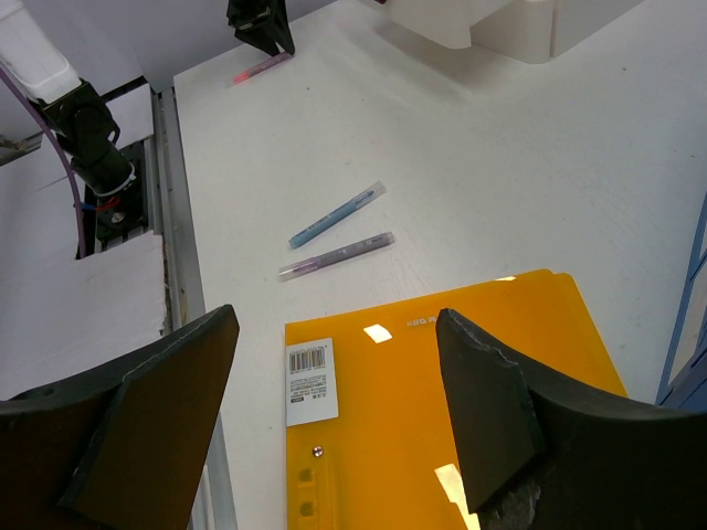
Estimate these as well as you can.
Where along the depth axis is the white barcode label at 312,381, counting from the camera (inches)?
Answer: approx. 13.8 inches
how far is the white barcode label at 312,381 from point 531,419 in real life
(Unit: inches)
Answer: approx. 11.6 inches
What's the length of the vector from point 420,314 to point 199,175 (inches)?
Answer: approx. 15.3 inches
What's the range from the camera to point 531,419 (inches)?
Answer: approx. 2.8 inches
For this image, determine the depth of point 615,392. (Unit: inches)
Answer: approx. 11.7 inches
